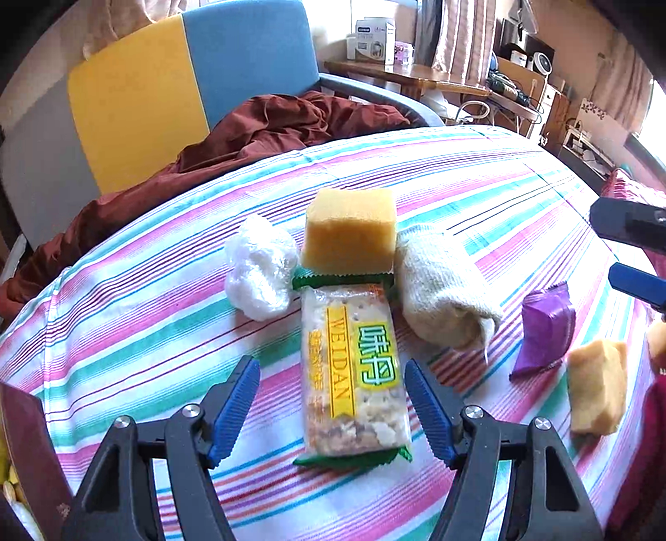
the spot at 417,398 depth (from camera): 9.5 cm
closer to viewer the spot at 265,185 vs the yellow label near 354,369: the yellow label near 354,369
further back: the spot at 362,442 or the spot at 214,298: the spot at 214,298
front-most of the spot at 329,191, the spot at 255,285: the spot at 255,285
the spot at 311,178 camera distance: 23.7 cm
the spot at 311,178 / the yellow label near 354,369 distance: 19.3 cm
